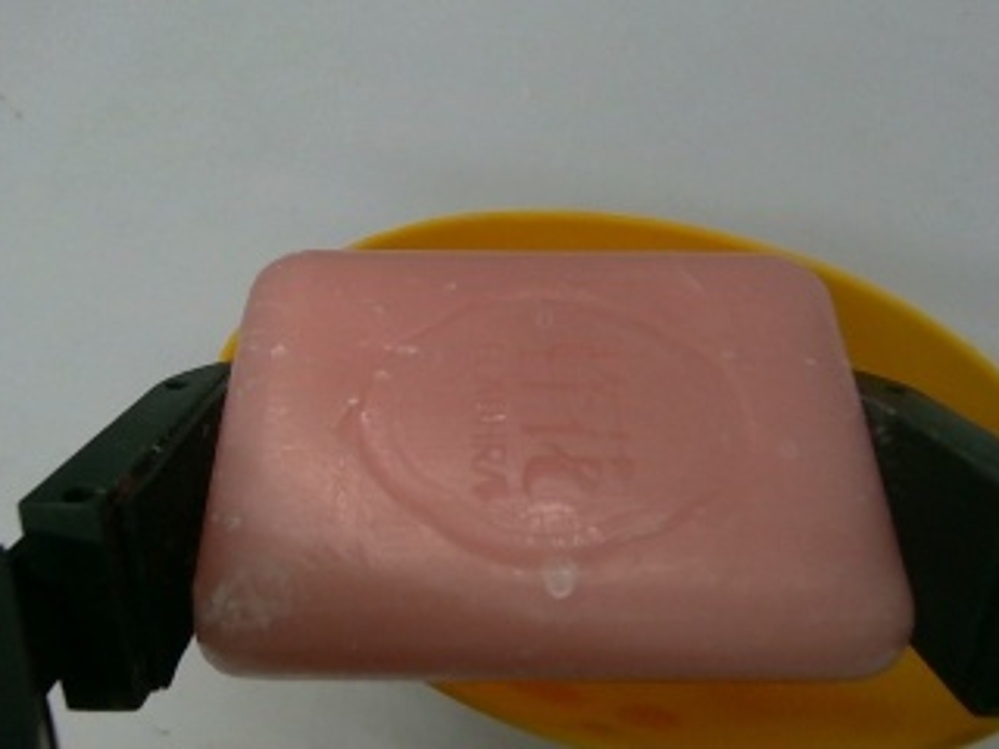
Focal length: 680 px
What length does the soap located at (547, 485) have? 7 centimeters
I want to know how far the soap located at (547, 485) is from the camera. 7 centimeters
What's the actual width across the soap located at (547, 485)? 5 centimeters
